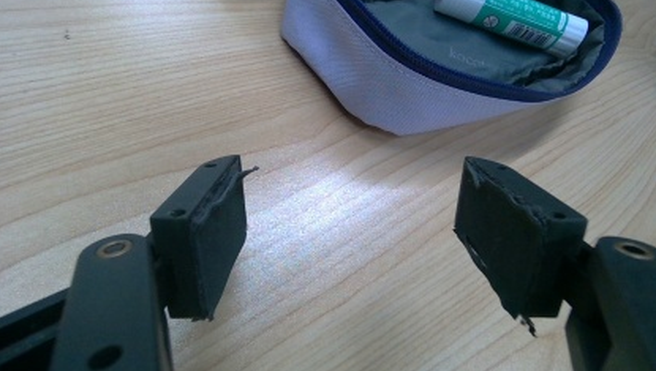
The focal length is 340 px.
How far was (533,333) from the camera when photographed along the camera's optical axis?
13.2cm

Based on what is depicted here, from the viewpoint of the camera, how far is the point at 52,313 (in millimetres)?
61

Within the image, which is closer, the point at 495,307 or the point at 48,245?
the point at 48,245

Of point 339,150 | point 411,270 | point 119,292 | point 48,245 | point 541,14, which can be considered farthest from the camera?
point 541,14

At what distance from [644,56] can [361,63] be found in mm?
323

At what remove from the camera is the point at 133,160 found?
126 mm

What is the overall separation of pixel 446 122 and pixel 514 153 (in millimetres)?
57

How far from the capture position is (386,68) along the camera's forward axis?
0.14m

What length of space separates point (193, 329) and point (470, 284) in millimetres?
105

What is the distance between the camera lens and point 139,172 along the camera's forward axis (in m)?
0.12

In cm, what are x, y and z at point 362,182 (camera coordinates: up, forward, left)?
(0.1, 15.0, -1.5)

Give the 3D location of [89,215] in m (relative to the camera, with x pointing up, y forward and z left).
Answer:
(-0.010, 0.113, 0.079)

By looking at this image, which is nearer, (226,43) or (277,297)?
(277,297)

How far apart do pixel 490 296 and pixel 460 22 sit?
180 millimetres

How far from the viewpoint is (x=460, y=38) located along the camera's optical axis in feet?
0.72

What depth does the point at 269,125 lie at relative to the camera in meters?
0.15

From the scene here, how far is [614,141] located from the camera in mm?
222
